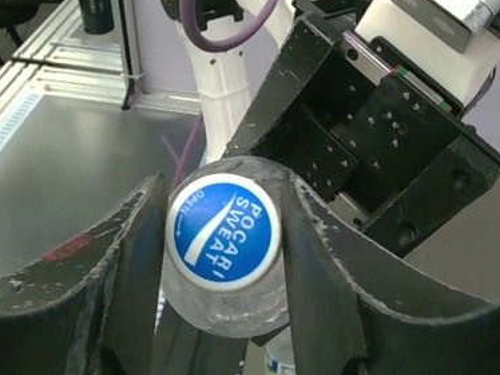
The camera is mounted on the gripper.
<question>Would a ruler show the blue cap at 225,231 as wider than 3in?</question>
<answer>no</answer>
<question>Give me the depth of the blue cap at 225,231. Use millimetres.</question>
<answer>129</answer>
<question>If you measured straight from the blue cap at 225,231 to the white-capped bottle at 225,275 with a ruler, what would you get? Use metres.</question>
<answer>0.011</answer>
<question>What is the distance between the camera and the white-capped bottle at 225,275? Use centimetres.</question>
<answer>12.8</answer>
